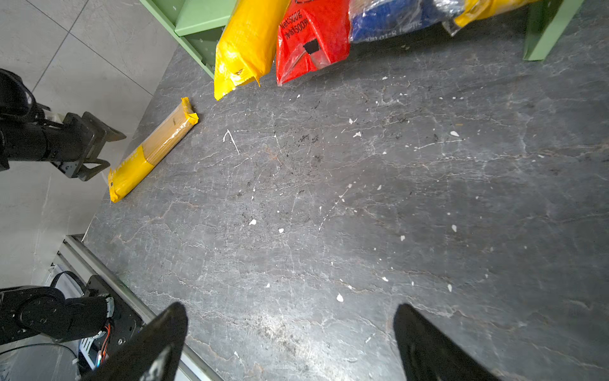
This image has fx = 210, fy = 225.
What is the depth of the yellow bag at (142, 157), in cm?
48.0
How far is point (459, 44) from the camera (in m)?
0.280
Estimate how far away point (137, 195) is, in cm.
49.0
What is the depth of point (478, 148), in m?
0.237
